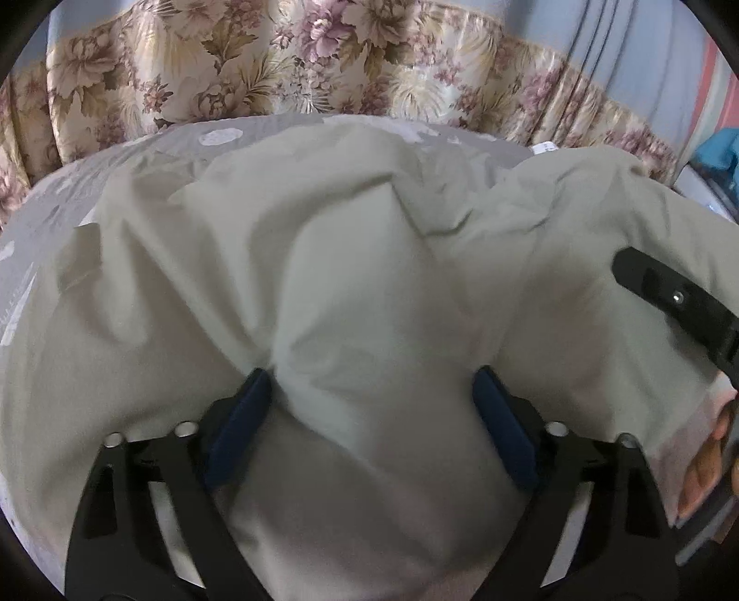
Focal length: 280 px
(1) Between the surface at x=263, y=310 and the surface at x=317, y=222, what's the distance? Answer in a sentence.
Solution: I'd say 4.6cm.
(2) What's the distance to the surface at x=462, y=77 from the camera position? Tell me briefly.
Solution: Estimated at 38.8cm.
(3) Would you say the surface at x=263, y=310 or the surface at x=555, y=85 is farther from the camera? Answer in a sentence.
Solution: The surface at x=555, y=85 lies farther out.
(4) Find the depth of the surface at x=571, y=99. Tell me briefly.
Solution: Looks like 41.7cm.
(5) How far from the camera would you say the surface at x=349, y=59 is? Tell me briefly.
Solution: Depth: 34.7cm.
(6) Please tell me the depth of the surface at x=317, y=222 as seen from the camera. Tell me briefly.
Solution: 12.4cm.
